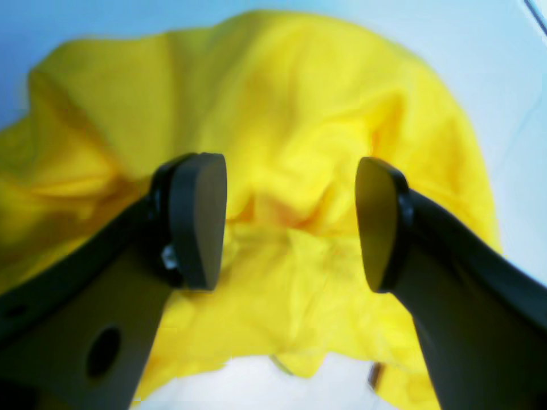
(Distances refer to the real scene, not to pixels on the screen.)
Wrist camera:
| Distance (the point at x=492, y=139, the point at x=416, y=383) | 26.5 centimeters |
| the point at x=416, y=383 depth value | 29.2 centimeters |
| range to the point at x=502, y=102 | 33.2 centimeters |
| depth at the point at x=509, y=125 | 33.7 centimeters |
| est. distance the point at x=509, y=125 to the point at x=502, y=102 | 2.7 centimeters |
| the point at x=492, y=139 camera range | 32.7 centimeters |
